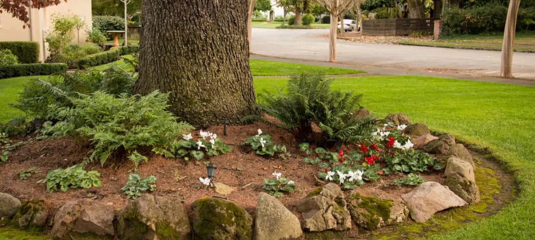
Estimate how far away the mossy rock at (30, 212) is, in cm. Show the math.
Edge pixels: (13, 217), (48, 217)
Physical span ≈ 27.4 cm
Span in the image = 48 − 13 = 35 px
Focal length ≈ 530 px
Distance = focal length × physical span / span in the image = 530 × 27.4 / 35 = 414.9 cm
